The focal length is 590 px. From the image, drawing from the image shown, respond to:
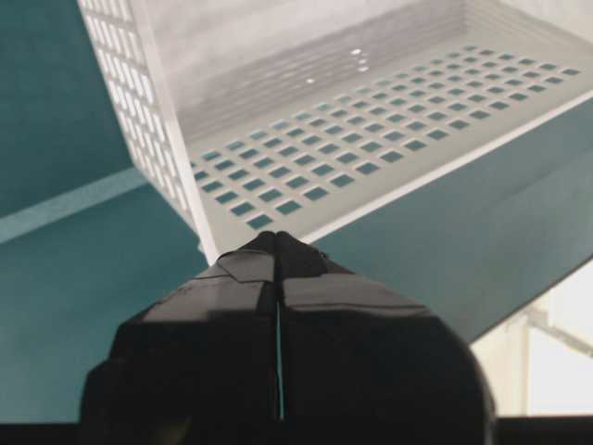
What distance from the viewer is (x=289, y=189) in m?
0.277

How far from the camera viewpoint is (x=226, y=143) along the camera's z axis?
12.98 inches

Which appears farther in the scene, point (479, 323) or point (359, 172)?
point (479, 323)

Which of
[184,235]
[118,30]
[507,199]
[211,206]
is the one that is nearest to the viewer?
[118,30]

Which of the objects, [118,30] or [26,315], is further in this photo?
[26,315]

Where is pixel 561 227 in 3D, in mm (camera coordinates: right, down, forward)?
(268, 9, 573)

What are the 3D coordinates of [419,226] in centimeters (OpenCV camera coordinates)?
(10.4, 0.6, 46.1)

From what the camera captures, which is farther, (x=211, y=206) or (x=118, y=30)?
(x=211, y=206)

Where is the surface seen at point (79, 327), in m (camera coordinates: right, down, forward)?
(-0.118, 0.062, 0.335)

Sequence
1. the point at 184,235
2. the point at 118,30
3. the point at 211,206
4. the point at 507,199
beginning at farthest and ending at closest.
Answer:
the point at 507,199, the point at 184,235, the point at 211,206, the point at 118,30

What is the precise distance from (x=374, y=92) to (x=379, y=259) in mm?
140

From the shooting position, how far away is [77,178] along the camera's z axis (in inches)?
12.25

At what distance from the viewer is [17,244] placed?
305 mm

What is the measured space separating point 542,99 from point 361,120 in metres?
0.097

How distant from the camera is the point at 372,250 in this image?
1.441ft

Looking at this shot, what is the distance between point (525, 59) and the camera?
36.7 cm

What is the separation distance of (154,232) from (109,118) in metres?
0.070

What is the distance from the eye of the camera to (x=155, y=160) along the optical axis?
263 millimetres

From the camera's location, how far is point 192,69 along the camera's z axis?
0.316 m

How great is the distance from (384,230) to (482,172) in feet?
0.347

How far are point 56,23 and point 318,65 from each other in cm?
15.0

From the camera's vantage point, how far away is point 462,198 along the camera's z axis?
18.78 inches

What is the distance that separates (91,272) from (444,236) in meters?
0.282
